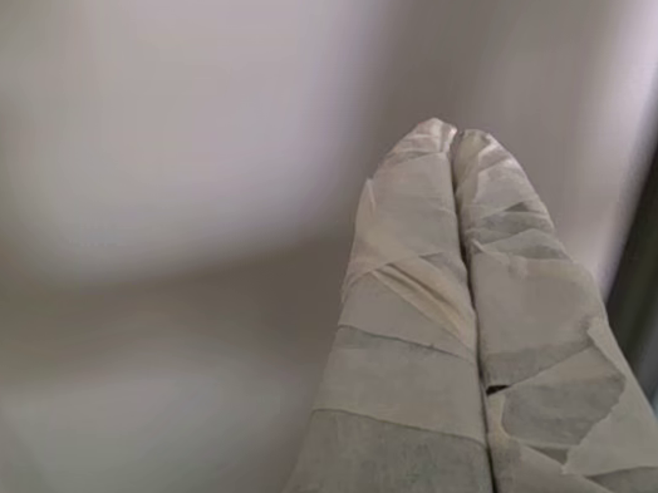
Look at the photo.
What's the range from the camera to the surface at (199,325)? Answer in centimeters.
about 62.5cm

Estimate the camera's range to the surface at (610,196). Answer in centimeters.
about 67.6cm

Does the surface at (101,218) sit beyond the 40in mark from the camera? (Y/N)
N

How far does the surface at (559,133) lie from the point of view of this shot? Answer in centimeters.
about 59.6cm

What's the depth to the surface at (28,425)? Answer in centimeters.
about 64.8cm

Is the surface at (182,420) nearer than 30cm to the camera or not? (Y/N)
N

